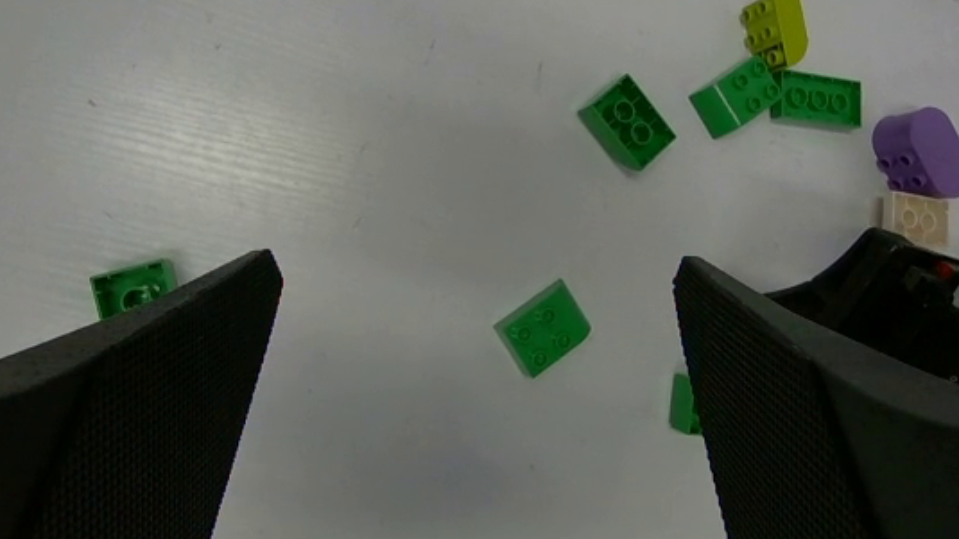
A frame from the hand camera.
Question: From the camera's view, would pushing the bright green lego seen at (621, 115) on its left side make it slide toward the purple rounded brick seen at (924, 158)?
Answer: yes

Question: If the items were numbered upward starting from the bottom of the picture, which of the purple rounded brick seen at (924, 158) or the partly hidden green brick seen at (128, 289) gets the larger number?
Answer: the purple rounded brick

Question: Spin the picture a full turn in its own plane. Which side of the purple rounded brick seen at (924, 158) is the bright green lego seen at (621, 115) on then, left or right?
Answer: left

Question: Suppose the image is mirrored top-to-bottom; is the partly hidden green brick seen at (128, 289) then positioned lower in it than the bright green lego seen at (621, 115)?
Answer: no

